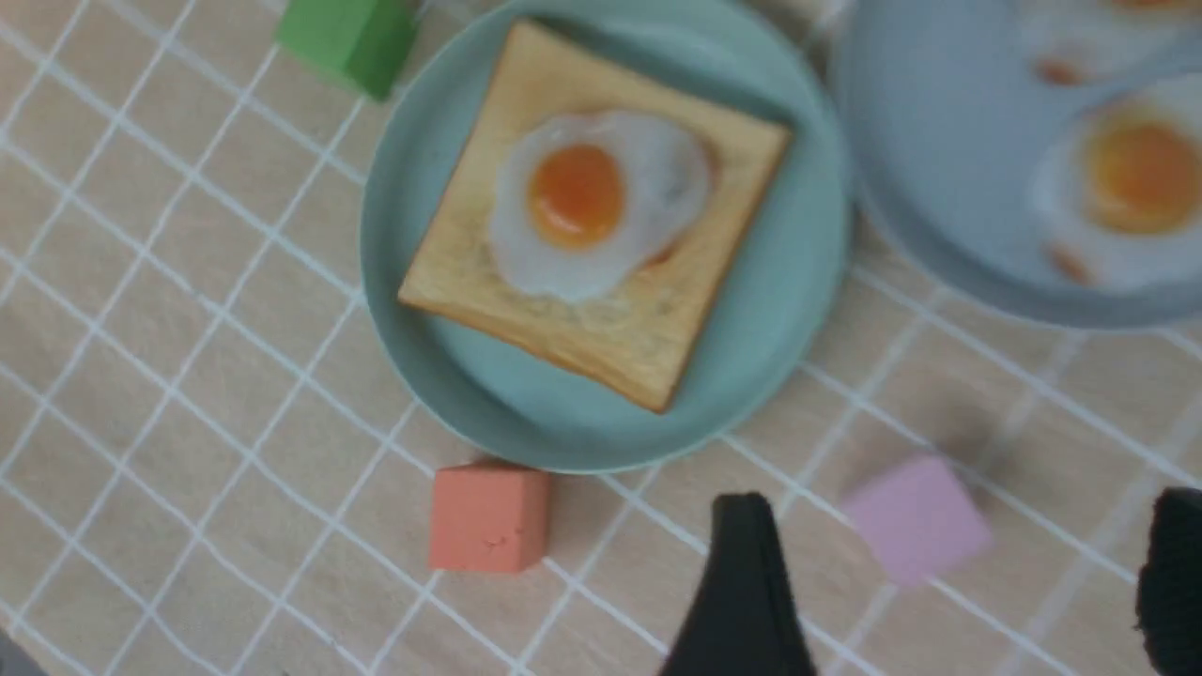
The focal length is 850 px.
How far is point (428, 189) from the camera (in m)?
0.357
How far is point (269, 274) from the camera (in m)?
0.370
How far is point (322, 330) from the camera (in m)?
0.363
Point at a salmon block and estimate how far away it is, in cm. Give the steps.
Location: (489, 519)
Edge pixels: (431, 513), (550, 520)
Apparent size = sqrt((550 - 431)^2 + (520 - 513)^2) = 119 px
True size ≈ 4.7 cm
Distance from the camera = focal length * true size / apparent size = 850 * 4.7 / 119 = 33.6 cm
